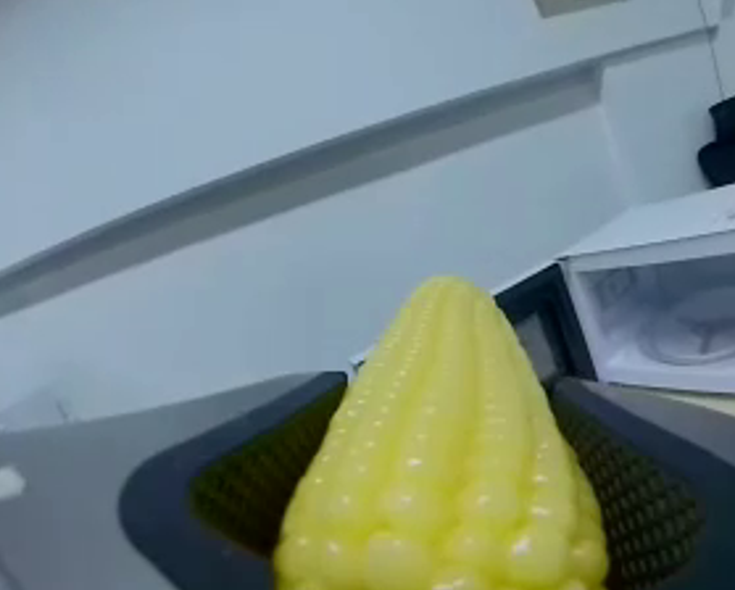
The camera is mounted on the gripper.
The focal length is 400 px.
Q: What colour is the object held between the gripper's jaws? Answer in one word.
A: Yellow
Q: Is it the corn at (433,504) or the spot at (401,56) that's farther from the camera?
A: spot at (401,56)
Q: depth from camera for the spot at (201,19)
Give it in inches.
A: 47.1
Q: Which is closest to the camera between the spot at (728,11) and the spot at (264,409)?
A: spot at (264,409)
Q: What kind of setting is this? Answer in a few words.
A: Indoors, with plain pale walls
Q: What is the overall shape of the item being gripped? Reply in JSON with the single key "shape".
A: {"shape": "tapered cone with a rounded tip"}
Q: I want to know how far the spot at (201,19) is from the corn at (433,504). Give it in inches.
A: 63.8
